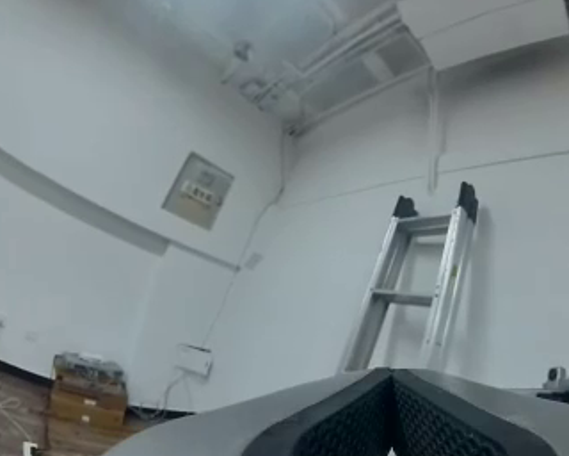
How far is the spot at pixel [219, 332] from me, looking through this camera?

Approximately 2.64 m

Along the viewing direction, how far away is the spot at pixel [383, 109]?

Approximately 2.13 m

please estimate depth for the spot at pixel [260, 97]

Approximately 2.78 m

